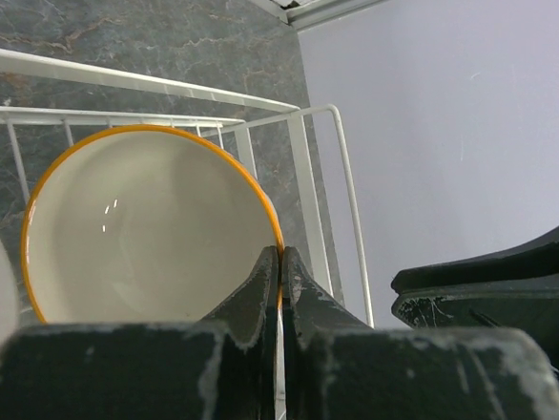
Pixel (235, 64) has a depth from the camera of 0.428 m.
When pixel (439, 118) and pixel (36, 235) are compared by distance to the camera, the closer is pixel (36, 235).
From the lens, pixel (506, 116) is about 0.546 m away.
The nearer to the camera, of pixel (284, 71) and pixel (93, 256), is pixel (93, 256).
